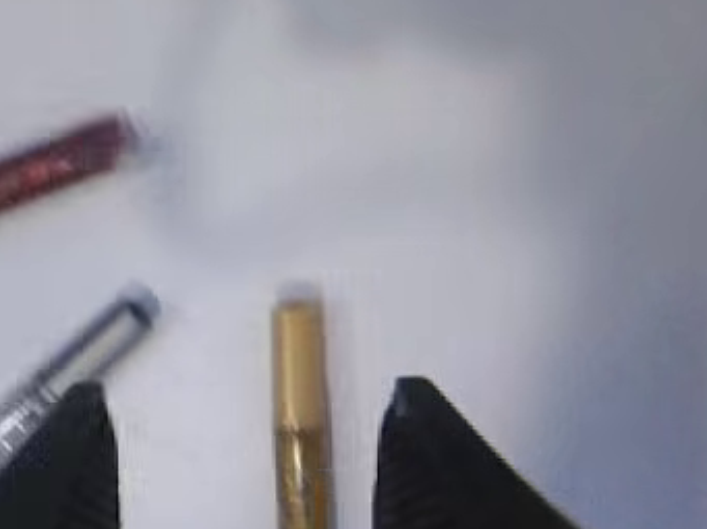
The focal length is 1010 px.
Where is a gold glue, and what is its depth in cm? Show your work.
Pixel: (305, 527)
Endpoints: (279, 516), (333, 513)
Apparent span = sqrt((333 - 279)**2 + (516 - 513)**2) = 54 px
Actual span ~ 1.4 cm
Depth = focal length * actual span / apparent span = 1010 * 1.4 / 54 = 26.2 cm
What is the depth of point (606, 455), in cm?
26.6
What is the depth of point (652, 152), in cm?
25.7
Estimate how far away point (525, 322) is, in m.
0.264
